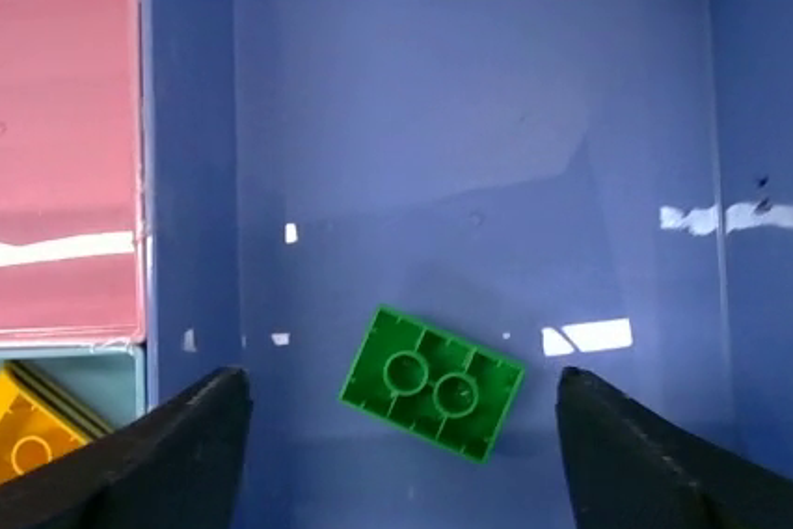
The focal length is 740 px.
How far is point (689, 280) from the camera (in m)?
0.23
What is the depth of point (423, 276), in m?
0.24
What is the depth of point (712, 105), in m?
0.23
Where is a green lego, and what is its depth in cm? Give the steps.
Position in the image: (429, 382)
Edge pixels: (360, 351), (505, 416)
Apparent size = sqrt((505 - 360)^2 + (416 - 351)^2) = 159 px
Real size: about 4.7 cm
Depth = focal length * real size / apparent size = 740 * 4.7 / 159 = 21.9 cm
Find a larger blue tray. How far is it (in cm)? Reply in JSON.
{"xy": [510, 90], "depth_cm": 24.0}
